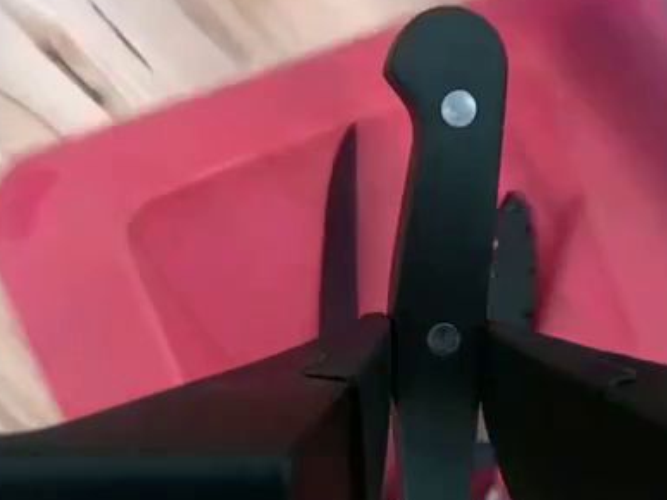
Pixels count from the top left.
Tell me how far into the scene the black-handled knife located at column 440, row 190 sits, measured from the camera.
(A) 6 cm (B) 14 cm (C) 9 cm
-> C
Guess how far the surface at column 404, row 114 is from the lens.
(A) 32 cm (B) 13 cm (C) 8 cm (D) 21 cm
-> D
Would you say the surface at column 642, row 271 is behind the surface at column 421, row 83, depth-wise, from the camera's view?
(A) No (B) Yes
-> B
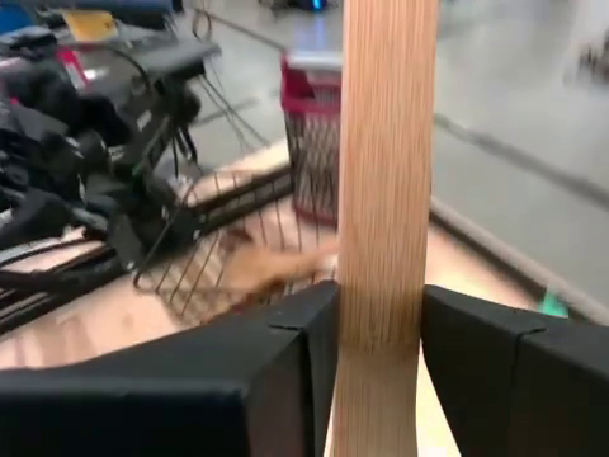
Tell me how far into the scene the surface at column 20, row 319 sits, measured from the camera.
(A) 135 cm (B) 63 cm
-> B
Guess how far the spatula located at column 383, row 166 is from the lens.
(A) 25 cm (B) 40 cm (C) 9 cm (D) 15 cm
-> C
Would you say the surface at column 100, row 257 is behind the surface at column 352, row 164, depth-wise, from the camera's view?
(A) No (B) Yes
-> B
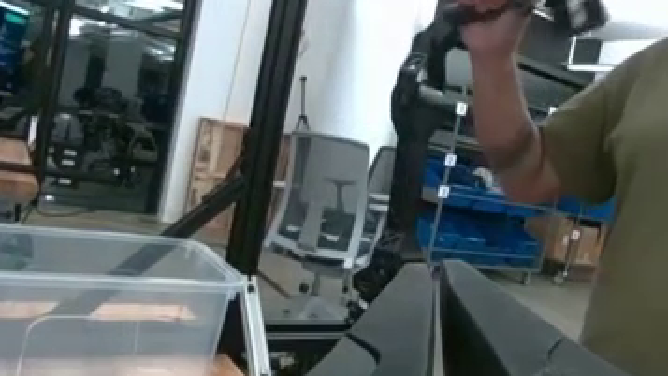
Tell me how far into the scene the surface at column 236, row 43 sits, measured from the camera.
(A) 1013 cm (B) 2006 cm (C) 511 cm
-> C
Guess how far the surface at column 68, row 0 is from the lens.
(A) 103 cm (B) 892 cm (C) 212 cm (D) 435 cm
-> C
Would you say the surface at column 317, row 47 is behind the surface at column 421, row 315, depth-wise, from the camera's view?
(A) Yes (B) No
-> A
